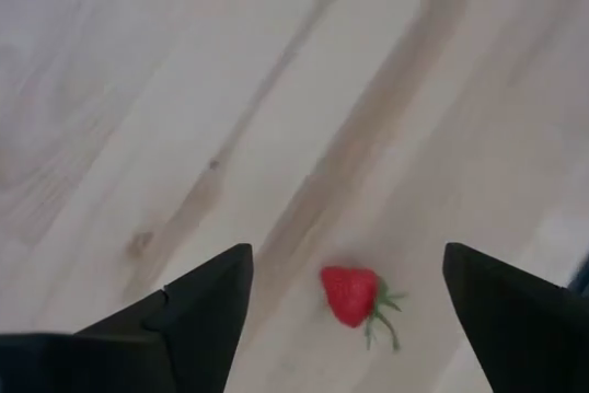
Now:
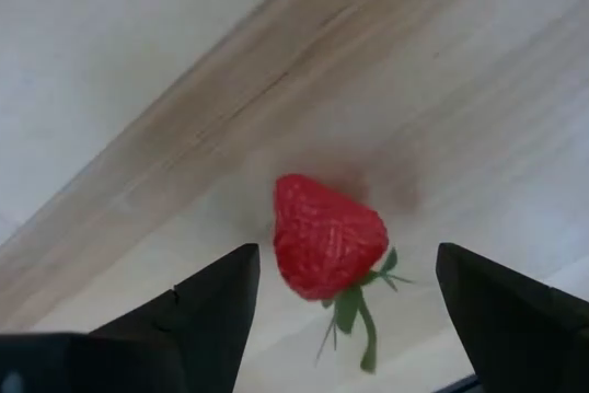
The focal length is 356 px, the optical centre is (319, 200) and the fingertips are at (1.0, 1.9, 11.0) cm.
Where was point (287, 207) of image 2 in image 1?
[328, 283]
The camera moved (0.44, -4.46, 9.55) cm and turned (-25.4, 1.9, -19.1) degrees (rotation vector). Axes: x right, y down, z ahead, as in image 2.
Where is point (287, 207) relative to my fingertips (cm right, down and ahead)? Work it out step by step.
Same point in image 1: (328, 283)
Lens distortion: small
Without the rotation = (328, 283) rotated by (25.4, -1.9, 19.1) degrees = (315, 122)
Disparity in y = 122 - 207 = -85 px
Pixels from centre = 122 - 200 = -78 px
Depth = (focal length * move down - pixels from centre * move ahead) / disparity = (356 * (-4.46) - (-78) * 9.55) / (-85) = (-1587.76 - (-744.9)) / (-85) = -842.86 / (-85) = 9.9 cm
Right of the camera = (x - centre x) * depth / focal length = (287 - 319) * 9.9 / 356 = -0.9 cm
Down from the camera = (y - centre y) * depth / focal length = (207 - 200) * 9.9 / 356 = 0.2 cm
Offset = (right, down, depth) - fingertips = (-0.9, 0.2, 9.9) - (1.0, 1.9, 11.0) = (-1.9, -1.7, -1.1) cm
Between the fingers? no
